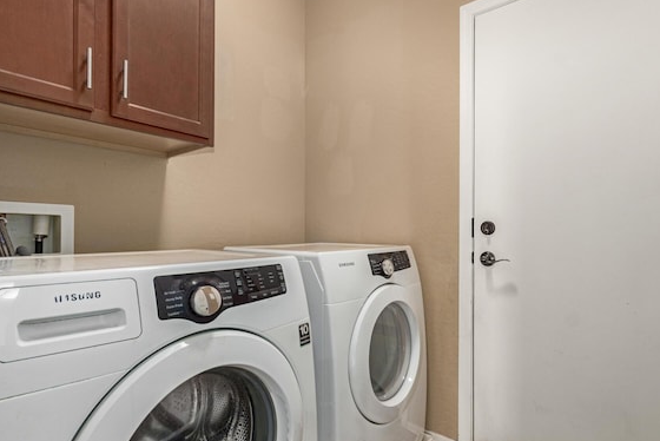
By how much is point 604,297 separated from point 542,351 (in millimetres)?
313

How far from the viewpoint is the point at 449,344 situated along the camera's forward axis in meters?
1.66

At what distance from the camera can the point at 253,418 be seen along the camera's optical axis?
947 millimetres

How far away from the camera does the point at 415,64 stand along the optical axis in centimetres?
182

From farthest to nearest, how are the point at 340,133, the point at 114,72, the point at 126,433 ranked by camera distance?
the point at 340,133
the point at 114,72
the point at 126,433

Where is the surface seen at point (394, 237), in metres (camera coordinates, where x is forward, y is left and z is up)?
(1.86, -0.33, -0.09)

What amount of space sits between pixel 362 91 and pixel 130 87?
1.22 m

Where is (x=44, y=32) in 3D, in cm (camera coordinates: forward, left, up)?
(96, 73, 48)

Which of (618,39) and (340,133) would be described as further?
(340,133)

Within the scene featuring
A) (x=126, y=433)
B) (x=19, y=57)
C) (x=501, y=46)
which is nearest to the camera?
(x=126, y=433)

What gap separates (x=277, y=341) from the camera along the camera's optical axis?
924mm

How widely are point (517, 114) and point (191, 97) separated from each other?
128 centimetres

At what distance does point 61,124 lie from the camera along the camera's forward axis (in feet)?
3.86

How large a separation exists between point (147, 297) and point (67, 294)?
0.13 meters

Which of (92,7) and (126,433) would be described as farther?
(92,7)

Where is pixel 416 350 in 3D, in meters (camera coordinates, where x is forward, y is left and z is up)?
(1.57, -0.38, -0.57)

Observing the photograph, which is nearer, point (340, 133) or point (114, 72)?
point (114, 72)

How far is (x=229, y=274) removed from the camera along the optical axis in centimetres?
87

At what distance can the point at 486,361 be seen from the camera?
61.9 inches

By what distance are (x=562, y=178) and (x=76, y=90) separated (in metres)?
1.65

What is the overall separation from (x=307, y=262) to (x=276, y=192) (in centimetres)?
96

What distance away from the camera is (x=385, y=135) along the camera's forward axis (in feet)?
6.28

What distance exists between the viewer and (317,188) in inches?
86.6
